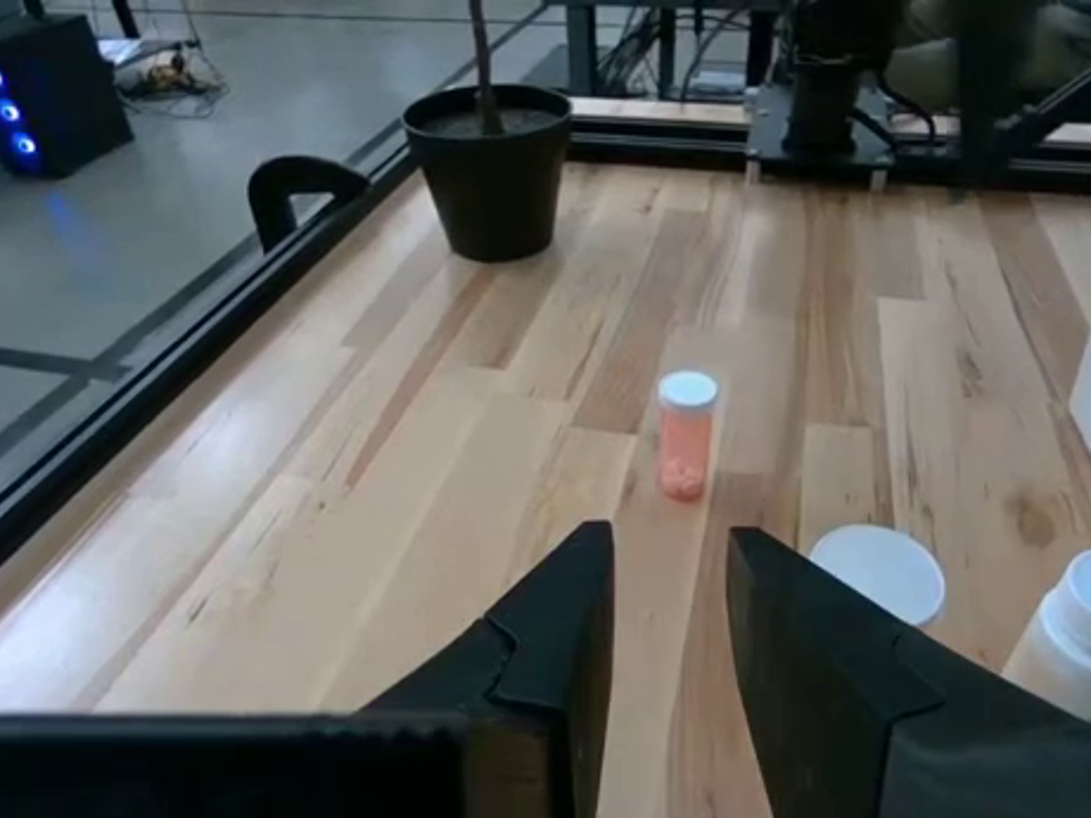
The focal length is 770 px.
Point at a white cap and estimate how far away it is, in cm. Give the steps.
Pixel: (871, 556)
Endpoints: (832, 531), (942, 602)
Span in pixels = sqrt((942 - 832)**2 + (602 - 531)**2) = 131 px
Real span ~ 4.2 cm
Depth = focal length * real span / span in pixels = 770 * 4.2 / 131 = 24.7 cm
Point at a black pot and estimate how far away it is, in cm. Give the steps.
Pixel: (492, 174)
Endpoints: (425, 174), (560, 174)
Span in pixels = 560 - 425 = 135 px
Real span ~ 9.4 cm
Depth = focal length * real span / span in pixels = 770 * 9.4 / 135 = 53.6 cm
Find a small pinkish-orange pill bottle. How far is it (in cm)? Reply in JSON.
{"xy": [686, 390], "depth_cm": 34.7}
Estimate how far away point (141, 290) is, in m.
2.239
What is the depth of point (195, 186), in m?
2.832
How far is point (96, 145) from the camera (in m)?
3.075
